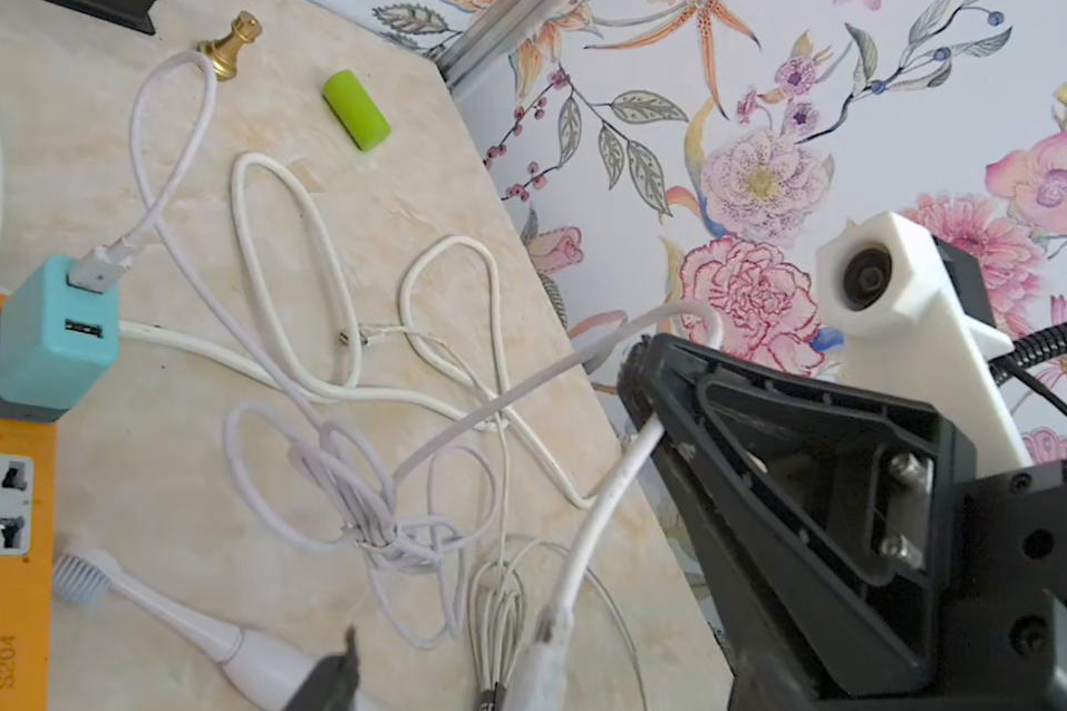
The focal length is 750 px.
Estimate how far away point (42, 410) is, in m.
0.271
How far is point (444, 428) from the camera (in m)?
0.517
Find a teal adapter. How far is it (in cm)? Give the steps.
Location: (59, 324)
Edge pixels: (2, 307), (92, 385)
Size in the image = √((92 - 2)² + (385 - 307)²) = 119 px
Physical size ≈ 4.3 cm
Depth = focal length · physical size / size in the image = 750 · 4.3 / 119 = 27.1 cm
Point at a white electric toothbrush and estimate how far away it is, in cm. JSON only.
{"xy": [267, 668], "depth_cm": 31.6}
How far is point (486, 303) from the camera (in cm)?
65.6
